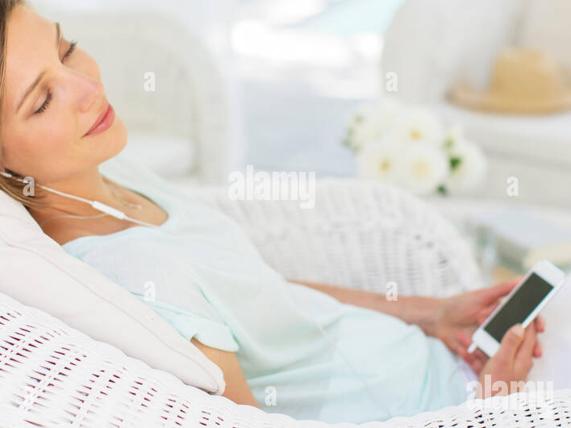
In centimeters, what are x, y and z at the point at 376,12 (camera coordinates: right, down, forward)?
(56, -124, 559)

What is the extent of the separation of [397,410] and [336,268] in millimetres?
359

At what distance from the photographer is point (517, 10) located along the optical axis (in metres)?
2.84

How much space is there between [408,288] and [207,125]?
3.03 feet

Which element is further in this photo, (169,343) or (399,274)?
(399,274)

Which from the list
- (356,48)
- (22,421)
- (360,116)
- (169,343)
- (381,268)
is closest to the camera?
(22,421)

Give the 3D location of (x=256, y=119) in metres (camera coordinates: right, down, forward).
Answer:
(-0.12, -0.40, 3.81)

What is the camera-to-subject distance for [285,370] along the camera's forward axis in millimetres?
1177

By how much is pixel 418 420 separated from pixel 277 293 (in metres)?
0.31

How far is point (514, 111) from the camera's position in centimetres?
242

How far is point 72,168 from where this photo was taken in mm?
1066

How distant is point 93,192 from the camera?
1146mm

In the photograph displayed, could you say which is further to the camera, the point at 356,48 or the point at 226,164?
the point at 356,48

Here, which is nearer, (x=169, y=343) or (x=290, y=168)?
(x=169, y=343)

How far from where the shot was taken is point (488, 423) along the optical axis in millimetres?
881

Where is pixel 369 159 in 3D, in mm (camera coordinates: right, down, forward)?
(163, -106, 1751)

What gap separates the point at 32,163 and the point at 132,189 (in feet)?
0.82

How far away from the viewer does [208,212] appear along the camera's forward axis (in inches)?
50.1

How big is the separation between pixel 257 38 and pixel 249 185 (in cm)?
360

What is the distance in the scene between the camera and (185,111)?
2.27m

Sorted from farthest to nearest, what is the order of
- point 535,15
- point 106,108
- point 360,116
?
point 535,15 → point 360,116 → point 106,108

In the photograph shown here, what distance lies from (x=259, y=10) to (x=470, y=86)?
320 cm

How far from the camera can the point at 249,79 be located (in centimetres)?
432
